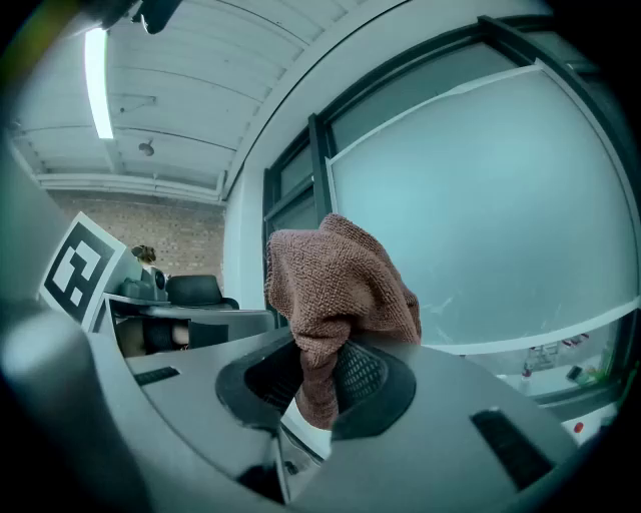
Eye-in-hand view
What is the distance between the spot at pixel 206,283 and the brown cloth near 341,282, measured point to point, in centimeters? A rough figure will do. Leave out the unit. 89
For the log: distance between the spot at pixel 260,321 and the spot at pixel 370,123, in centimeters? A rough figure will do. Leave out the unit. 125
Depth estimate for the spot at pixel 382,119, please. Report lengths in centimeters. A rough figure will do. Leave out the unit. 75
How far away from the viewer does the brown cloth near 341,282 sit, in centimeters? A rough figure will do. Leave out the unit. 8
